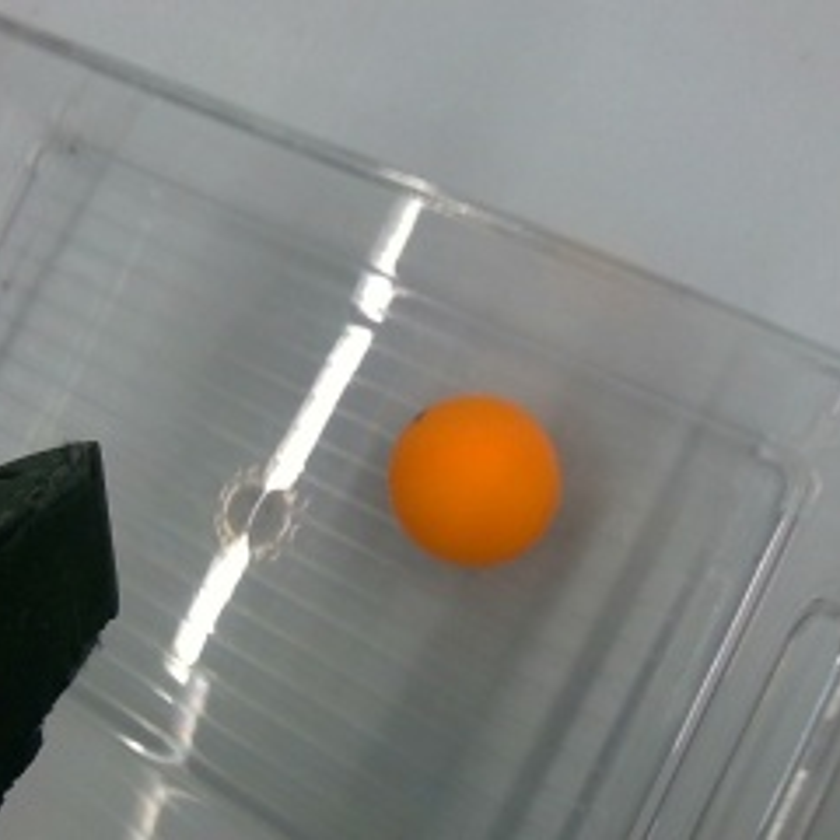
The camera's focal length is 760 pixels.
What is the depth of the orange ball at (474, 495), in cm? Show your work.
True size: about 3.8 cm
Edge pixels: (474, 397), (474, 565)
Size in pixels = 565 - 397 = 168 px
Depth = focal length * true size / size in pixels = 760 * 3.8 / 168 = 17.2 cm
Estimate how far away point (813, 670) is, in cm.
18.8
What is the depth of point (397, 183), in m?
0.225
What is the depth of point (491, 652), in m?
0.202
